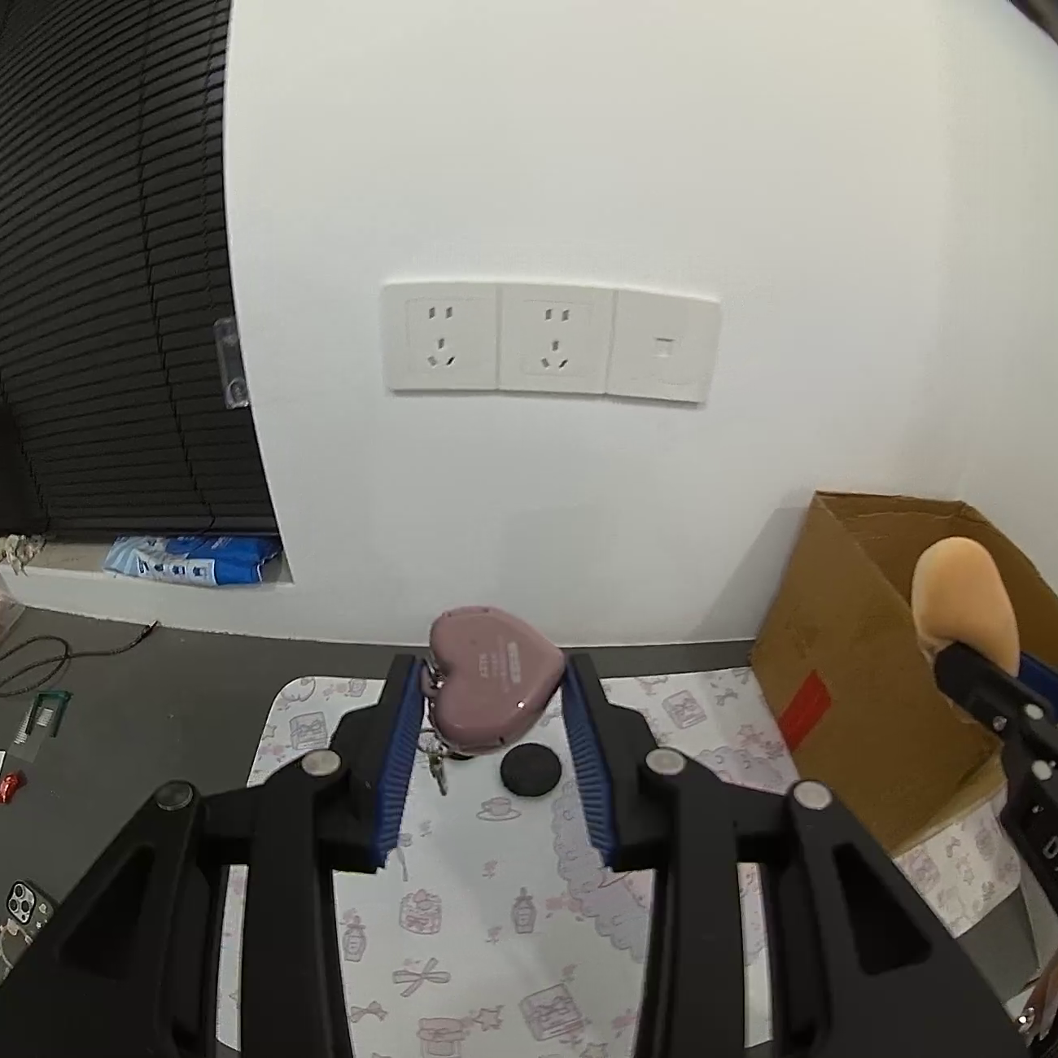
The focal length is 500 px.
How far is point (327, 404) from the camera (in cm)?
38.7
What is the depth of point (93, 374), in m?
0.40
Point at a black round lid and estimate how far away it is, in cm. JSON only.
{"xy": [528, 767], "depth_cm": 41.2}
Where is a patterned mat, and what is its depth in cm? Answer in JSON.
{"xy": [506, 912], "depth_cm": 30.9}
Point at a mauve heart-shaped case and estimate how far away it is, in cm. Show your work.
Location: (490, 688)
Endpoints: (429, 673), (556, 691)
Span in the image = √((556 - 429)² + (691 - 673)²) = 128 px
Actual span ≈ 3.0 cm
Depth = focal length · actual span / span in the image = 500 · 3.0 / 128 = 11.7 cm
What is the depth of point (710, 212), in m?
0.29
